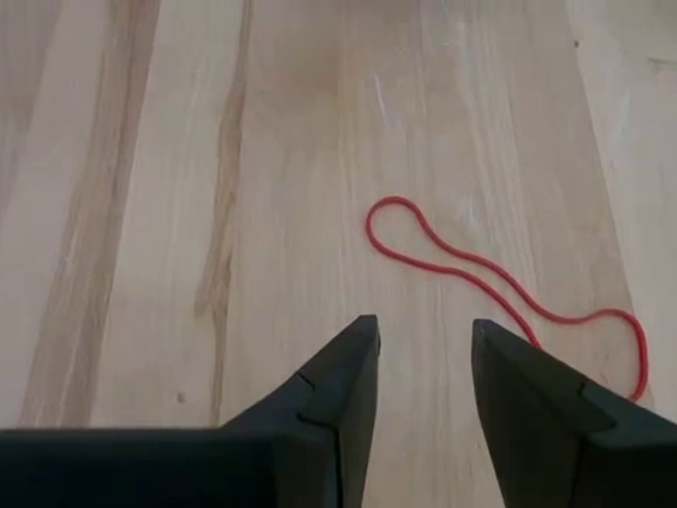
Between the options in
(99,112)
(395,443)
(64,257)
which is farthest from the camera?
(99,112)

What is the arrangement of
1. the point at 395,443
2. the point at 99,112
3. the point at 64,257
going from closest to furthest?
the point at 395,443, the point at 64,257, the point at 99,112

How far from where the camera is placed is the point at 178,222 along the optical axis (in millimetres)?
209

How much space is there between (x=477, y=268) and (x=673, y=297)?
100 mm

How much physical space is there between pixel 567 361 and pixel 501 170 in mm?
98

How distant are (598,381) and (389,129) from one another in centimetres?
15.5

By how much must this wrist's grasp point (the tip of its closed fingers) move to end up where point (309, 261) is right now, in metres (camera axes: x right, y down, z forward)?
(-0.034, -0.015, 0.098)

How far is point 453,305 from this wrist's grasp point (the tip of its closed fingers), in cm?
9.9

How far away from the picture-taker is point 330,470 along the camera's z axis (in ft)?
0.174

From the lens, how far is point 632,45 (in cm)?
26.1

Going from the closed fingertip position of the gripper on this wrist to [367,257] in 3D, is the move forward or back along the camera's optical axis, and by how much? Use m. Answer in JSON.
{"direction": "forward", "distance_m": 0.100}

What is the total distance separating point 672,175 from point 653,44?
9.3 cm

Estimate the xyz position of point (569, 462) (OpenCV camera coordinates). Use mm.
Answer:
(32, 29, 59)

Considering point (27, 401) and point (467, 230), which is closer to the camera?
point (27, 401)

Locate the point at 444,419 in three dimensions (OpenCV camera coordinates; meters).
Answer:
(0.044, 0.068, 0.185)

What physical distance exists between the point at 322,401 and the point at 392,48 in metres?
0.229

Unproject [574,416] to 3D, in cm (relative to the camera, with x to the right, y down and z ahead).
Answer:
(3.3, 2.2, 6.0)

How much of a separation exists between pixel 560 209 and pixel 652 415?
18.0 cm

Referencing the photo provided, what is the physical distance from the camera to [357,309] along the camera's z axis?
199 mm

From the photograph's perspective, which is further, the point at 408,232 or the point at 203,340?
the point at 408,232

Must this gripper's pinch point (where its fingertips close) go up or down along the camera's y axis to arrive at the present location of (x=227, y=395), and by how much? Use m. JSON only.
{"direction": "down", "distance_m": 0.037}

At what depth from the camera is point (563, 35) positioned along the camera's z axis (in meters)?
0.260

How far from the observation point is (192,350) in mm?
191

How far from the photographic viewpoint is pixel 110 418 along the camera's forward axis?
181 millimetres

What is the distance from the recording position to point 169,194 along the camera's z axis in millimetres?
214

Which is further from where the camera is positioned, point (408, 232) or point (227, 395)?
point (408, 232)

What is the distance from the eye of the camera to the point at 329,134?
8.99 inches
